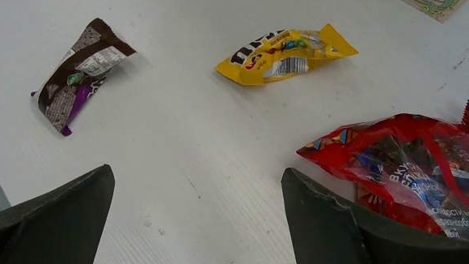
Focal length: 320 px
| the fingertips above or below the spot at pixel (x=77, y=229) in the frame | above |
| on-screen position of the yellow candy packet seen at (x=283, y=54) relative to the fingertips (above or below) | above |
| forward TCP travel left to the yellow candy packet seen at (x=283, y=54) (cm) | 19.6 |
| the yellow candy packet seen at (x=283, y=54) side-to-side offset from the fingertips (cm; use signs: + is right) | 8.1 |
